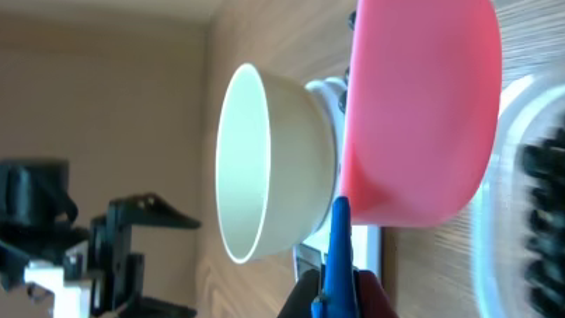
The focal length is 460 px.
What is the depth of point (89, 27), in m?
1.006
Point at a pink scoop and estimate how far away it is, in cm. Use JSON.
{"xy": [424, 86], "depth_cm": 11.2}
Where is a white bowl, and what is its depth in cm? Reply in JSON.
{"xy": [275, 168], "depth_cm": 31.8}
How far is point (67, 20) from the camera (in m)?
0.989
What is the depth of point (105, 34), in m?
1.021
